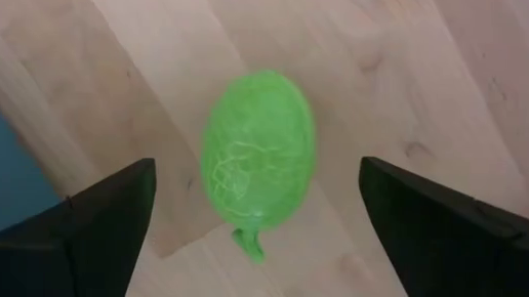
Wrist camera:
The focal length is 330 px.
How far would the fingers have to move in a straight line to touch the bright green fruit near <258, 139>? It's 1.9 centimetres.
